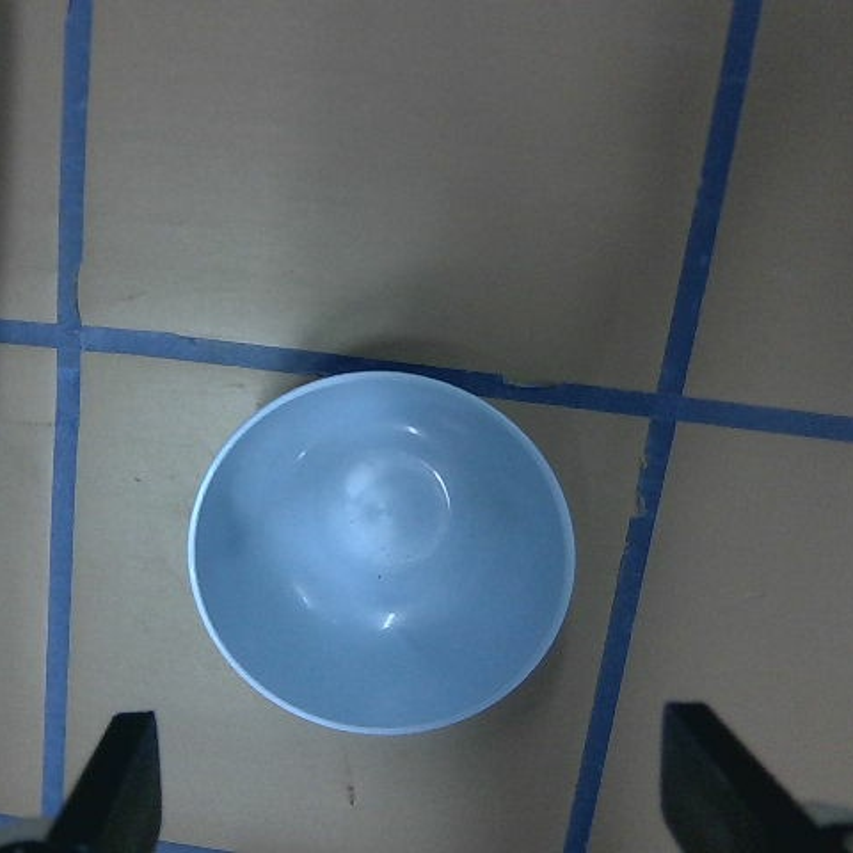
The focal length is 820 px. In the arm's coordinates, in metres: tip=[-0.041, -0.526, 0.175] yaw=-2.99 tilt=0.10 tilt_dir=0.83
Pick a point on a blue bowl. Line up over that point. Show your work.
Blue bowl: at (381, 528)
Where the gripper would land: (408, 494)
Error right in the picture ≈ -0.012 m
Error up in the picture ≈ -0.015 m
Picture right, in the arm's axes = (cos(yaw), sin(yaw)) = (cos(-2.99), sin(-2.99)) = (-0.989, -0.151)
Picture up, in the arm's axes = (-sin(yaw), cos(yaw)) = (0.151, -0.989)
Move = error right × picture right + error up × picture up = -0.012 × (-0.989, -0.151) + (-0.015) × (0.151, -0.989) = (0.010, 0.017) m
New position = tip + move = (-0.041, -0.526) + (0.010, 0.017) = (-0.031, -0.509) m
Distance to move = √(0.010² + 0.017²) = 0.01972 m
Lined up already (within 0.02 m)? 0.01972 < 0.02, so yes
